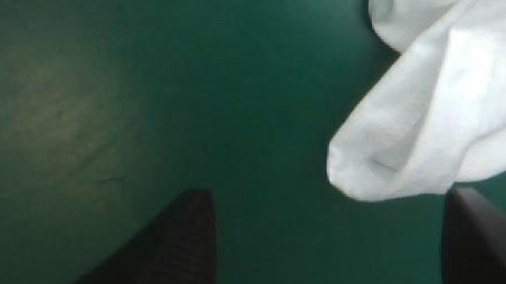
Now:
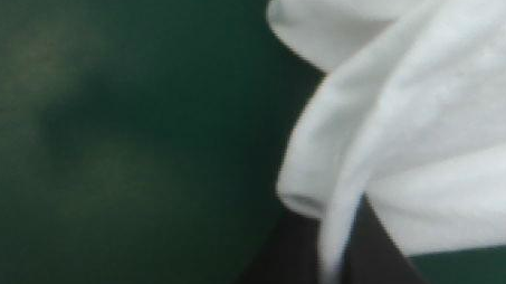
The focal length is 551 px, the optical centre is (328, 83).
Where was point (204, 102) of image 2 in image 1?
[298, 56]
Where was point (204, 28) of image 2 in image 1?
[305, 12]
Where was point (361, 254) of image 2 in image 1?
on the gripper
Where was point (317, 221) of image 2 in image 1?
on the gripper
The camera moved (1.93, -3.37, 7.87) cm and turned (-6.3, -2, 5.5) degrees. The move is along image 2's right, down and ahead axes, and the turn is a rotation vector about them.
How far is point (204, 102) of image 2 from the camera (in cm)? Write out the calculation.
Match in image 1: (298, 56)
Lens distortion: small
Corrected for the turn = (298, 56) rotated by (6.3, 2, -5.5) degrees = (312, -3)
Disparity in x = 312 - 204 = 108 px
Pixels from centre = 312 - 328 = -16 px
Depth = (focal length * move right - pixels from centre * move ahead) / disparity = (551 * 1.93 - (-16) * 7.87) / 108 = (1063.43 - (-125.92)) / 108 = 1189.35 / 108 = 11.0 cm
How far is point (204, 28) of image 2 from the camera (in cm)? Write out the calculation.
Match in image 1: (305, 12)
Lens distortion: small
Corrected for the turn = (305, 12) rotated by (6.3, 2, -5.5) degrees = (314, -49)
Disparity in x = 314 - 204 = 110 px
Pixels from centre = 314 - 328 = -14 px
Depth = (focal length * move right - pixels from centre * move ahead) / disparity = (551 * 1.93 - (-14) * 7.87) / 110 = (1063.43 - (-110.18)) / 110 = 1173.61 / 110 = 10.7 cm
